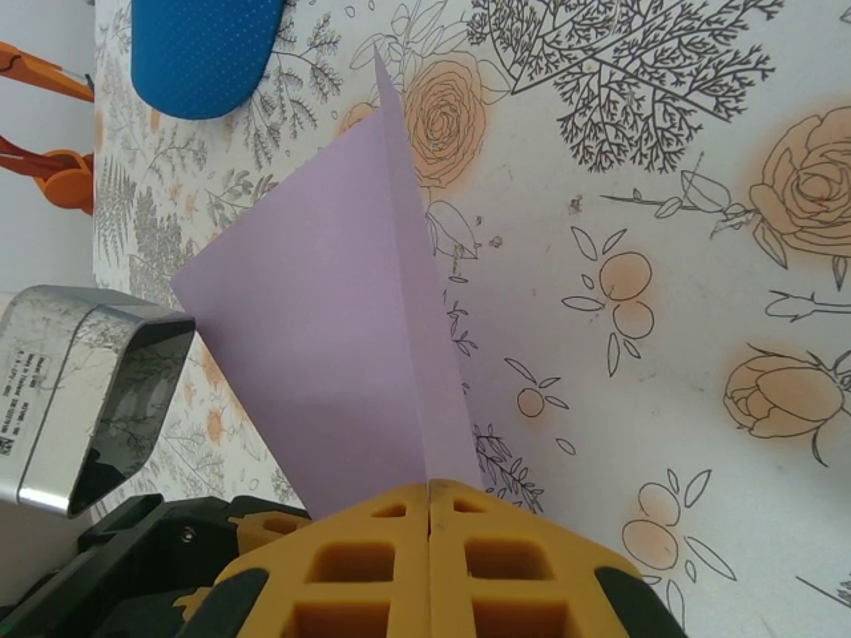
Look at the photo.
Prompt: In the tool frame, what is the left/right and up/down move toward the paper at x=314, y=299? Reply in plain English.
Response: To center the paper at x=314, y=299 on the tool axis, the gripper moves 2.5 centimetres to the left and 2.4 centimetres up.

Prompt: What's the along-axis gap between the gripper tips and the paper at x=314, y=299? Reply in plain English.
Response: Measured along the approach axis, the fingertips are short of the paper at x=314, y=299 by 3.7 centimetres.

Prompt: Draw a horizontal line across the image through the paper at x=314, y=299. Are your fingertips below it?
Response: Yes.

